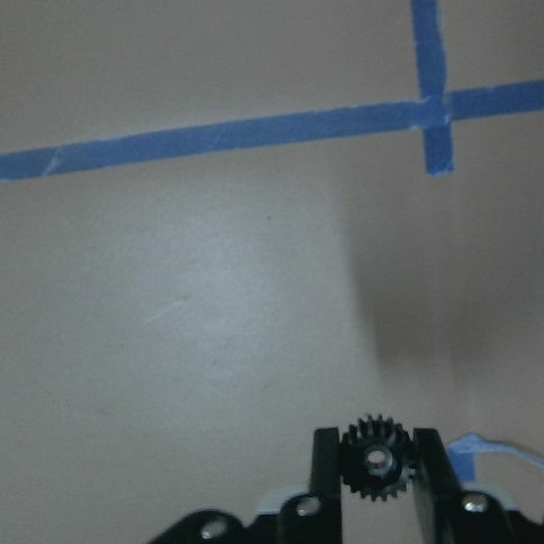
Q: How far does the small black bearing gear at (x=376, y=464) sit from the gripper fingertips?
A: Approx. 1.6 cm.
